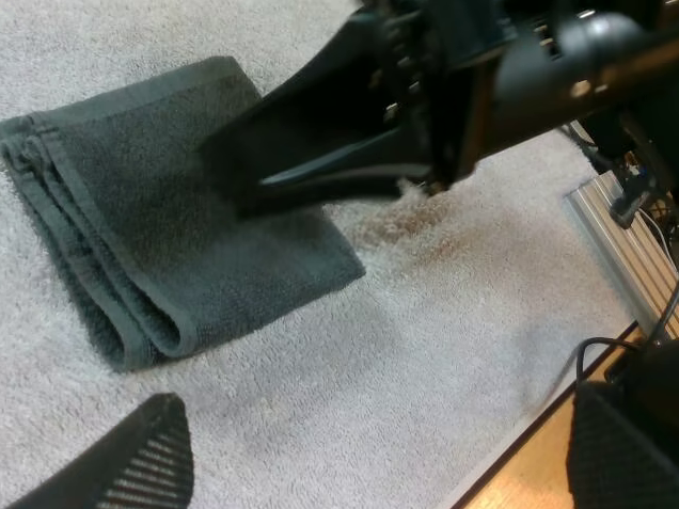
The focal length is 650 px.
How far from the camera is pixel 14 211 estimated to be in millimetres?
307

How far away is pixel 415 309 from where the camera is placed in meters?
0.420

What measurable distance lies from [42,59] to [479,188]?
0.319 metres

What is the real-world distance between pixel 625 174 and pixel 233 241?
1.422 feet

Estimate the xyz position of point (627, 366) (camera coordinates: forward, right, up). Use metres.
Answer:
(0.513, 0.228, -0.089)

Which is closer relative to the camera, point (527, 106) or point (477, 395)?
point (527, 106)

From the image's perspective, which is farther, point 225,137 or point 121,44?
point 121,44

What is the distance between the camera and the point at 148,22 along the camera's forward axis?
15.84 inches

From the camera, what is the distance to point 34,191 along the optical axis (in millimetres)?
315

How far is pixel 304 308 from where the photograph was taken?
14.67 inches

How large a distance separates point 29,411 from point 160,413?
8.44 inches

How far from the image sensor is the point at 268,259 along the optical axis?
36.5 cm

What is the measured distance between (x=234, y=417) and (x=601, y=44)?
230 millimetres

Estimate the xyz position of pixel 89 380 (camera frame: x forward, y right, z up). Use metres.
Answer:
(0.292, -0.111, -0.056)

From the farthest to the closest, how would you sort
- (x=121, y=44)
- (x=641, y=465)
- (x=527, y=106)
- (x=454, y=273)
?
1. (x=454, y=273)
2. (x=121, y=44)
3. (x=527, y=106)
4. (x=641, y=465)

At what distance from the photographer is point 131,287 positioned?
307mm

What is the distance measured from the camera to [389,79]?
21.5 cm

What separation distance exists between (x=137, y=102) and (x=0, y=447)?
7.74 inches

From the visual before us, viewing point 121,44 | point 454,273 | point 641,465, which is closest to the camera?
point 641,465

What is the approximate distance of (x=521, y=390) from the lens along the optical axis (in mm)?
443

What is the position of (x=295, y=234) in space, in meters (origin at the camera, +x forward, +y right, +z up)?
(0.378, -0.026, 0.012)

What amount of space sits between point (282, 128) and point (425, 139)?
54 mm

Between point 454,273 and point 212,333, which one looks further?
point 454,273
